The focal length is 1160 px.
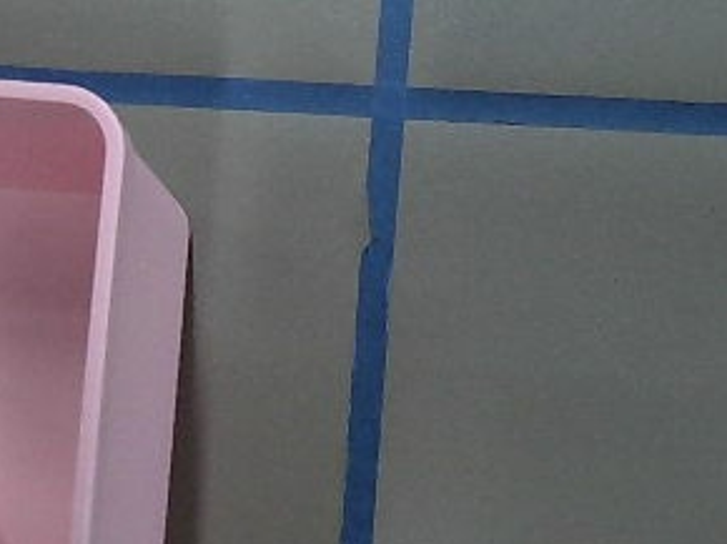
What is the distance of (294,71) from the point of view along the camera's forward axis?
1.203ft

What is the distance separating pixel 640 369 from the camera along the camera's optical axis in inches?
13.81

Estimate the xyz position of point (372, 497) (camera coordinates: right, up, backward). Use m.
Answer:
(0.003, -0.069, -0.354)

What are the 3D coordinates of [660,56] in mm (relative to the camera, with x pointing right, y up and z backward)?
(92, 67, -358)

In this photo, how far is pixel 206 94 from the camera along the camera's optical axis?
1.210ft

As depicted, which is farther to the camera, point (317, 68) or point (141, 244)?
point (317, 68)

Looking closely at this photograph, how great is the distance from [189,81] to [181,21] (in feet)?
0.064

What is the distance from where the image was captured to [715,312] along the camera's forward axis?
0.350 meters

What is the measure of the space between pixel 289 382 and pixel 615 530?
0.109 m

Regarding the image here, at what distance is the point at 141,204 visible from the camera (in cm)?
28.8

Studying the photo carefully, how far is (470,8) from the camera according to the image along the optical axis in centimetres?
36.4

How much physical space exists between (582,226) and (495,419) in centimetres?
6.5

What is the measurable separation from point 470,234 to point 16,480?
16.0 centimetres

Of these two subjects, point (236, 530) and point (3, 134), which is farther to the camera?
point (236, 530)

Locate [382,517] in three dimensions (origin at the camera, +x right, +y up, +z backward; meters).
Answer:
(0.006, -0.075, -0.354)

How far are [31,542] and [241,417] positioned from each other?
0.075 metres

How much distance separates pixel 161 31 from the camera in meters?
0.371

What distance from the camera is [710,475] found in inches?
13.65

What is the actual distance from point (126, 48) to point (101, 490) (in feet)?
0.531

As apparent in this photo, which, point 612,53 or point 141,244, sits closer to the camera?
point 141,244

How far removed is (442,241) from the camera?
1.177 ft
